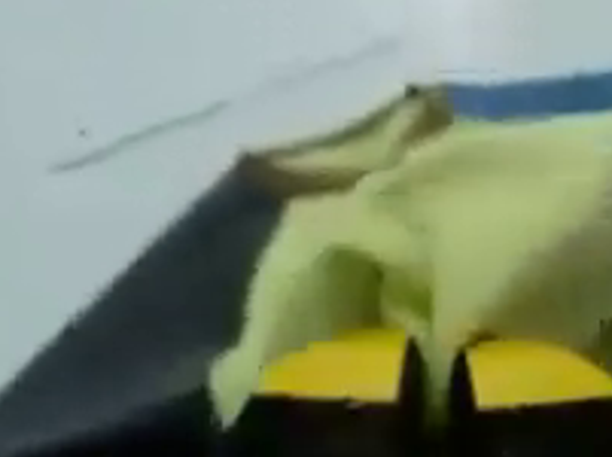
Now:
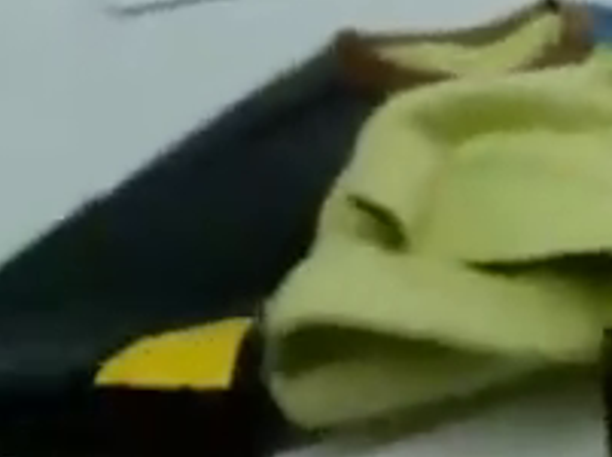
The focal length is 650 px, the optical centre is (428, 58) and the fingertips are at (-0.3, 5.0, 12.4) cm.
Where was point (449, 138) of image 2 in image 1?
[344, 226]
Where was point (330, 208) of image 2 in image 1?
[255, 302]
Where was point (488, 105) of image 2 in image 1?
[372, 190]
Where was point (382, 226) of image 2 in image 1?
[301, 310]
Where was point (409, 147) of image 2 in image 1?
[312, 240]
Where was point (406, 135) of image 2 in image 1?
[308, 230]
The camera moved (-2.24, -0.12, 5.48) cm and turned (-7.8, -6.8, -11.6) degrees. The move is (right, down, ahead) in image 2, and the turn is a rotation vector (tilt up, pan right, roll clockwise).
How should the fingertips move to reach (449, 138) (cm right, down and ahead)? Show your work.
Same point in image 1: (344, 226)
Lens distortion: too large to triangulate
Estimated depth ≈ 21.8 cm
Right of the camera = (x − centre x) × depth ÷ focal length = (449 − 428) × 21.8 ÷ 650 = 0.7 cm
Down from the camera = (y − centre y) × depth ÷ focal length = (138 − 58) × 21.8 ÷ 650 = 2.7 cm
Offset = (right, down, depth) − fingertips = (0.7, 2.7, 21.8) − (-0.3, 5.0, 12.4) = (1.0, -2.3, 9.4) cm
Between the fingers? no
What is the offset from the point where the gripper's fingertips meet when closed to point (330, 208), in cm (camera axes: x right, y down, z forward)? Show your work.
Same point in image 1: (255, 302)
Lens distortion: too large to triangulate
Estimated depth ≈ 19.4 cm
Right of the camera = (x − centre x) × depth ÷ focal length = (330 − 428) × 19.4 ÷ 650 = -2.9 cm
Down from the camera = (y − centre y) × depth ÷ focal length = (208 − 58) × 19.4 ÷ 650 = 4.5 cm
Offset = (right, down, depth) − fingertips = (-2.9, 4.5, 19.4) − (-0.3, 5.0, 12.4) = (-2.6, -0.5, 7.0) cm
Between the fingers? no
